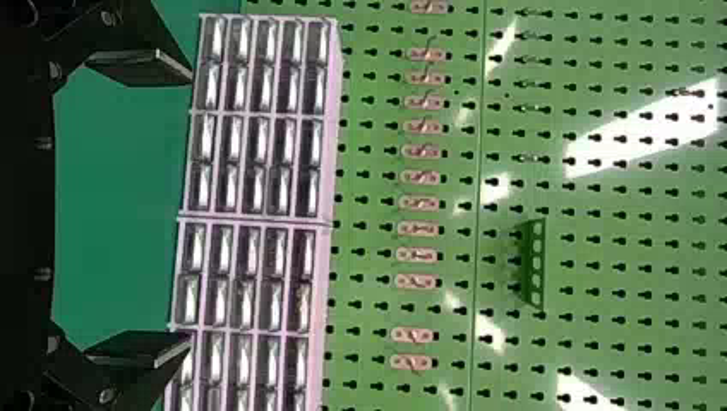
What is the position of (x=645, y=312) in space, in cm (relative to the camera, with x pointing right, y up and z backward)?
(52.3, -19.4, -68.3)

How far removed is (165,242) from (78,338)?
0.17 m

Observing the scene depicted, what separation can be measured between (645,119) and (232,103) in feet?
2.56

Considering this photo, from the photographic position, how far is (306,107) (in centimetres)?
57.8

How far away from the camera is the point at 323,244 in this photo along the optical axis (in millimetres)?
620

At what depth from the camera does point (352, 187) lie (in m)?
0.71

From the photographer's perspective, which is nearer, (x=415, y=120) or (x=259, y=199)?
(x=259, y=199)

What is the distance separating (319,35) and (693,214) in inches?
29.99

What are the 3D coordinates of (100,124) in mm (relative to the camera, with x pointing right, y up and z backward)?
(-287, 92, -396)

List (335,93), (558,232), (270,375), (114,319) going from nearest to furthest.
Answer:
(114,319) → (270,375) → (335,93) → (558,232)

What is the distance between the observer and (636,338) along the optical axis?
2.231 feet

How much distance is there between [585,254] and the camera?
27.37 inches

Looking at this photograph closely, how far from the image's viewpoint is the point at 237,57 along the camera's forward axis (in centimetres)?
57.3

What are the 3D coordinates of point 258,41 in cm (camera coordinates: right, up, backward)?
(-17.0, 26.5, -58.3)

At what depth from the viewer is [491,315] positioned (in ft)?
2.33

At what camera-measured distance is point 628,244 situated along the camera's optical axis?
2.280 feet

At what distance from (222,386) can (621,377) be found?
27.95 inches

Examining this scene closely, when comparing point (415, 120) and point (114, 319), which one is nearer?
point (114, 319)

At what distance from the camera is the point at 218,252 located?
0.56m

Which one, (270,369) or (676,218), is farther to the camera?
(676,218)

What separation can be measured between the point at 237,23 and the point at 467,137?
450 millimetres

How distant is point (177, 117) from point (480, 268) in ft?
1.89

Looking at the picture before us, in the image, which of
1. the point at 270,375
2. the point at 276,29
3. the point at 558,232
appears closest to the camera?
the point at 270,375
